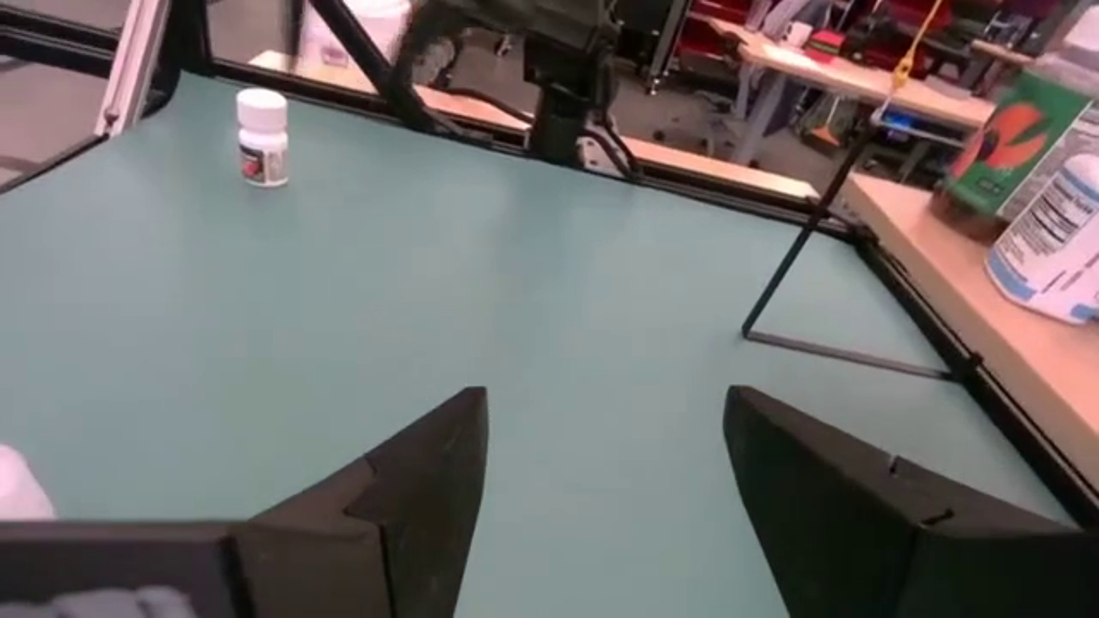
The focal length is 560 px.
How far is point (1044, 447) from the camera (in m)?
0.397
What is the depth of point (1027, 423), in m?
0.414
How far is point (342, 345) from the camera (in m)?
0.326
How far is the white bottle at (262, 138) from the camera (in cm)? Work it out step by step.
Real span ≈ 7.2 cm
Opposite edges: (260, 87), (265, 185)
Apparent span = √((265 - 260)² + (185 - 87)²) = 98 px
Distance = focal length · real span / apparent span = 560 · 7.2 / 98 = 41.1 cm
